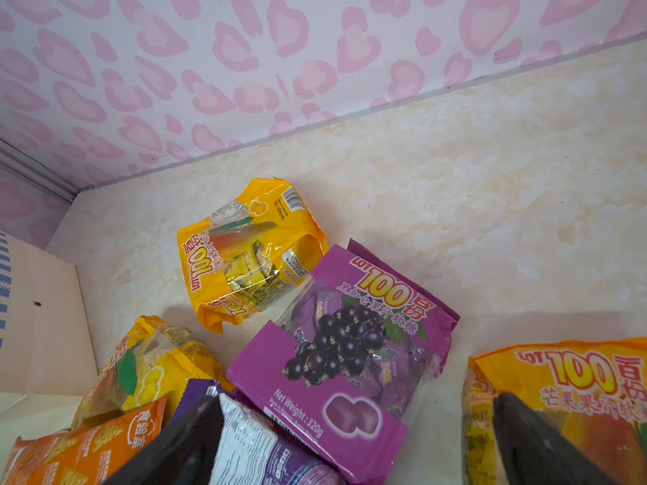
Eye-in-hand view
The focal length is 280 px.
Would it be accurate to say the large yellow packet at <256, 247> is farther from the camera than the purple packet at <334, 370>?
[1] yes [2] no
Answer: [1]
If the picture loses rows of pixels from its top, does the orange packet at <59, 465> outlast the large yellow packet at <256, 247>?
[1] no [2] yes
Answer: [2]
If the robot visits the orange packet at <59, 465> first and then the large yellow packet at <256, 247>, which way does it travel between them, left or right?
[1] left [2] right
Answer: [2]
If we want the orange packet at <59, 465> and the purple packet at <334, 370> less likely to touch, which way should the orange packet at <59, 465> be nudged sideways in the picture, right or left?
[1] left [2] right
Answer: [1]
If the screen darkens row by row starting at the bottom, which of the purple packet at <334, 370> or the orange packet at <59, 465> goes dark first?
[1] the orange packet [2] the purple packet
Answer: [1]
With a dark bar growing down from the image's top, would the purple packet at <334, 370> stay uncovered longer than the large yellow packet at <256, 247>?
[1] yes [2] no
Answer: [1]
